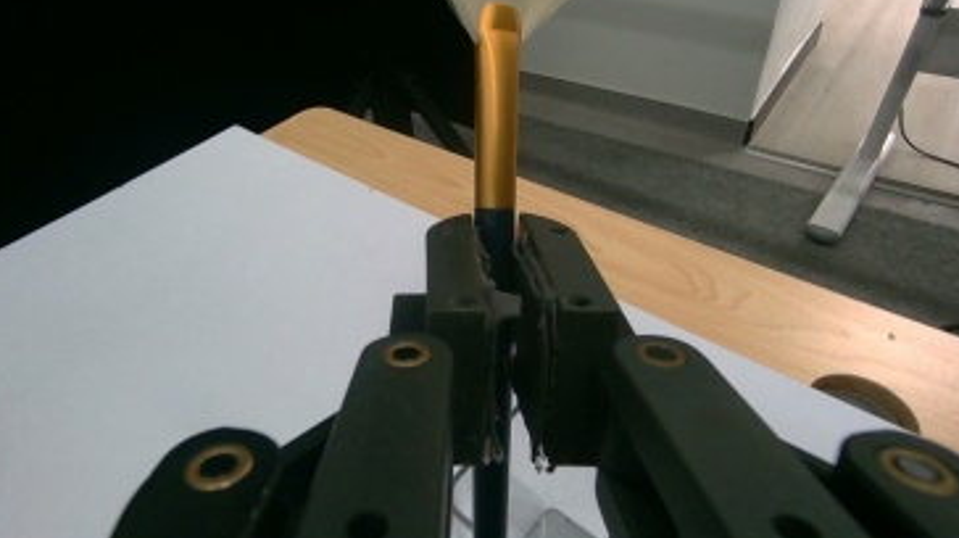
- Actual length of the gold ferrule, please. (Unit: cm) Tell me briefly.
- Around 3.4 cm long.
